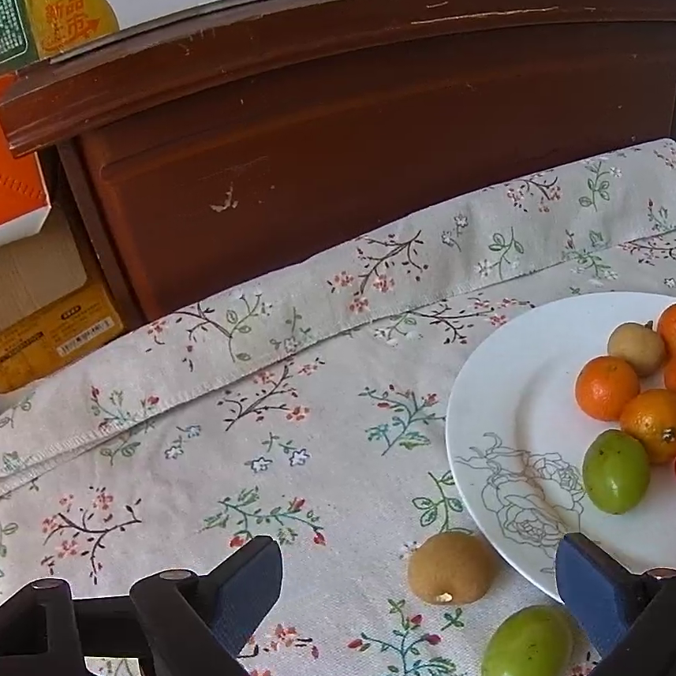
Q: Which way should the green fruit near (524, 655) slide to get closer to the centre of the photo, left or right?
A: Left
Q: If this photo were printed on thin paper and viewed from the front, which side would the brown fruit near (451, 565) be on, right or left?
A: Right
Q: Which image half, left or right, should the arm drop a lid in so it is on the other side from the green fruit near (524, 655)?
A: Left
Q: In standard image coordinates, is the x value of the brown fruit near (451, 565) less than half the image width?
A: No
